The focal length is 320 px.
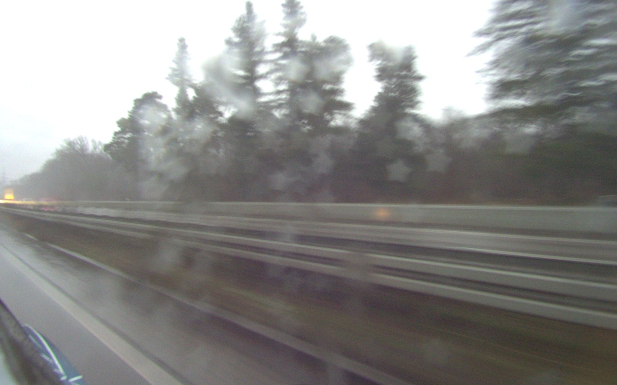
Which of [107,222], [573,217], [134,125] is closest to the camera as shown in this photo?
[573,217]

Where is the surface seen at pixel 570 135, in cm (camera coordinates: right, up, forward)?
(1992, 403, 2390)

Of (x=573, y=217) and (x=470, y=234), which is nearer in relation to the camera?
(x=573, y=217)

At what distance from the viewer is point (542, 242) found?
9.25 ft

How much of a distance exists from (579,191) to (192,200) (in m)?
56.3

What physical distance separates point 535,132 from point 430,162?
934 cm

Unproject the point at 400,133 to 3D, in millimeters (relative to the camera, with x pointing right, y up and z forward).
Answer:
(9795, 5669, 32464)

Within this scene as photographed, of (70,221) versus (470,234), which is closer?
(470,234)

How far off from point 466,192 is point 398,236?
0.88 metres

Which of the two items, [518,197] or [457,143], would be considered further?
[457,143]

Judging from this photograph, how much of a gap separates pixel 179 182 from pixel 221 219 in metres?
56.1

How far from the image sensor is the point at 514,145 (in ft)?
85.9

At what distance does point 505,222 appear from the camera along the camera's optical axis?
2780mm

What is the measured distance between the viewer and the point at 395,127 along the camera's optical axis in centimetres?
3202

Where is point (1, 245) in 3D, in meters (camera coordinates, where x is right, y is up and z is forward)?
(-9.99, -1.75, 10.60)

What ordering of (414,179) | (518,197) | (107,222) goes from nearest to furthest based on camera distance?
(518,197)
(107,222)
(414,179)

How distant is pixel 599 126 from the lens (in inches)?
789

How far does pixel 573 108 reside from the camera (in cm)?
2077

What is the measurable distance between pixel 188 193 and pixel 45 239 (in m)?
53.7

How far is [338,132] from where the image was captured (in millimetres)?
32141

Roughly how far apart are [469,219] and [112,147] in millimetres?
82648

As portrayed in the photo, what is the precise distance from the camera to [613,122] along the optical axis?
63.1 feet

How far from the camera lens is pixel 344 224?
152 inches
